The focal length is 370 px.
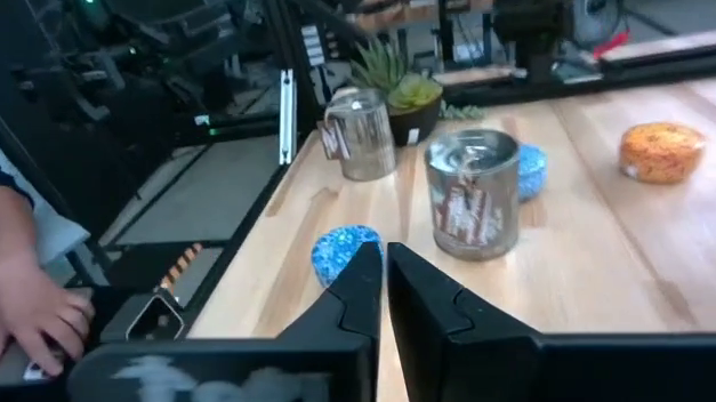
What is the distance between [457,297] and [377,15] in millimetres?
1611

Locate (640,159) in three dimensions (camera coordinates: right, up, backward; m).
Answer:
(0.263, 0.039, -0.344)

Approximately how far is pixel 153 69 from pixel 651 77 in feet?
2.483

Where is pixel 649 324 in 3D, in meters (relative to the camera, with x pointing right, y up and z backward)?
(0.193, -0.082, -0.245)

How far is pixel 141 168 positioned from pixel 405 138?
8.913ft

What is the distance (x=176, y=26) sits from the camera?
2.086 feet

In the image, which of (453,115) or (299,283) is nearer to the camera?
(299,283)

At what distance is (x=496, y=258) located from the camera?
321 millimetres

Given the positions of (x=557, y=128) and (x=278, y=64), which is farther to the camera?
(x=278, y=64)

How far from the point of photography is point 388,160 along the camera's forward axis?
46.5cm

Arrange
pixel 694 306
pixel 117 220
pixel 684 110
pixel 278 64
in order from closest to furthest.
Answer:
1. pixel 694 306
2. pixel 684 110
3. pixel 278 64
4. pixel 117 220

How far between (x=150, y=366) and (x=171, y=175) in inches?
120.27

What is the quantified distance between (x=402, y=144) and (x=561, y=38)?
0.255 m

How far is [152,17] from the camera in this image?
606 millimetres

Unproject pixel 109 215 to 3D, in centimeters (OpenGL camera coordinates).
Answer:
(-159.2, -9.1, -233.9)

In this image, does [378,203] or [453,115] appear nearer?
[378,203]

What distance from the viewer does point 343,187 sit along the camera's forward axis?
46.7cm

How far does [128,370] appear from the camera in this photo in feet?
0.109

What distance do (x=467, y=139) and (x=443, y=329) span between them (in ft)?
0.913

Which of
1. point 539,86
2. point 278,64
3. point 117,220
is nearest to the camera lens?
point 539,86

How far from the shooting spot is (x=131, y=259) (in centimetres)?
190.8

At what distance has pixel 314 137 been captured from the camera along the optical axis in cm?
61.3

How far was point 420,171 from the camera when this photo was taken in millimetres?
462
